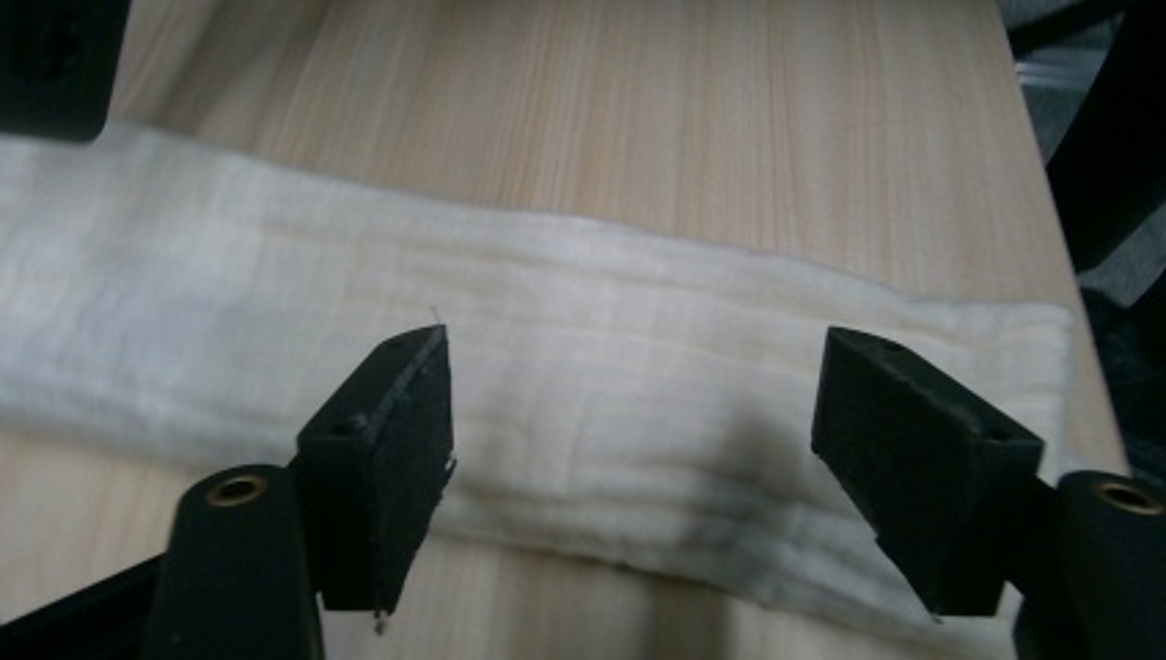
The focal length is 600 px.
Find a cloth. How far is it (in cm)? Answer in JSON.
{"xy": [213, 273], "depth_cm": 15.3}
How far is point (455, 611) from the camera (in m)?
0.121
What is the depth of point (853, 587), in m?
0.123
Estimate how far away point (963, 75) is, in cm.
18.4
